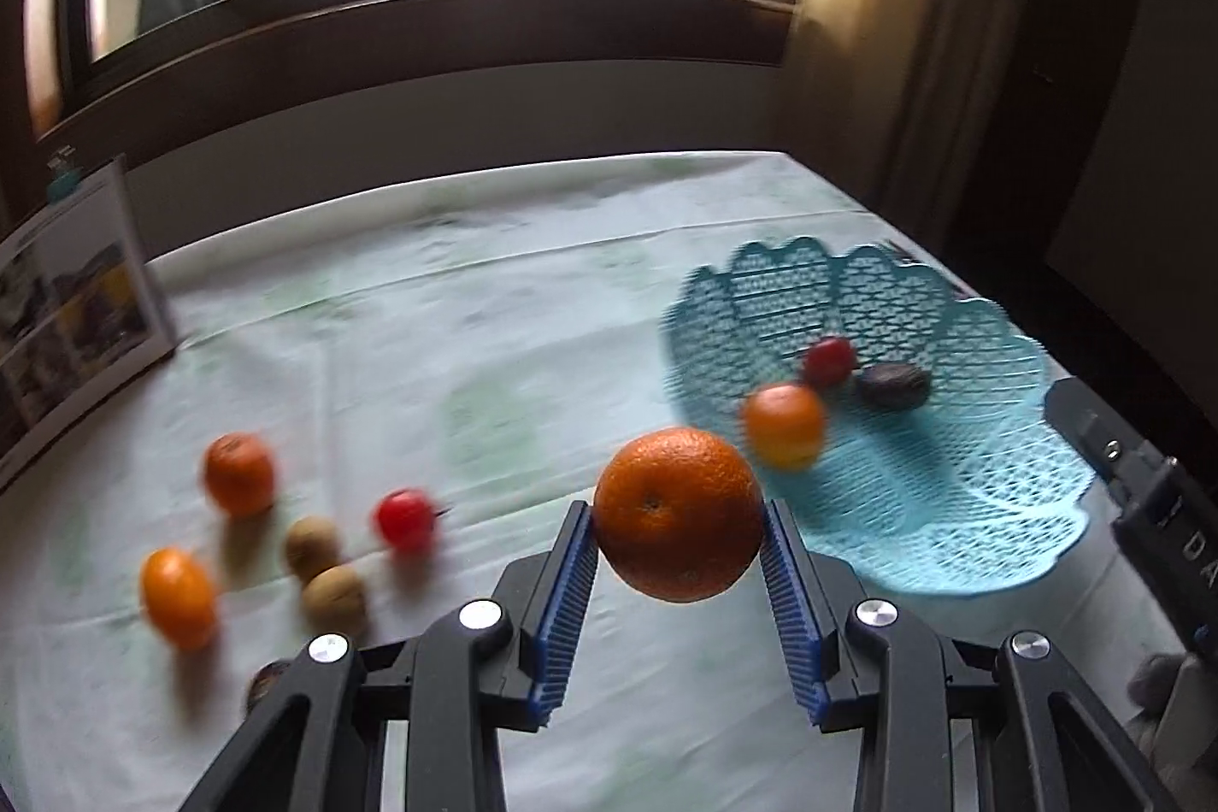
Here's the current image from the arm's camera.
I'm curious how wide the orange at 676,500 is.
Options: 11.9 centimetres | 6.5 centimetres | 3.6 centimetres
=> 3.6 centimetres
